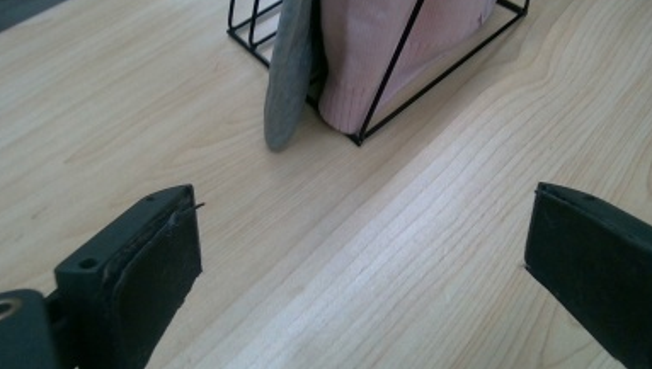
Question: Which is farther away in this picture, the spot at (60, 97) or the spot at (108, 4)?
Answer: The spot at (108, 4) is further.

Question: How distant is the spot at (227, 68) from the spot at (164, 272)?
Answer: The distance is about 0.243 m.

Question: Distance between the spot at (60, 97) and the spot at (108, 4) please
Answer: roughly 0.117 m

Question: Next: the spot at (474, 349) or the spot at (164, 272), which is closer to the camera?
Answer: The spot at (164, 272) is closer.

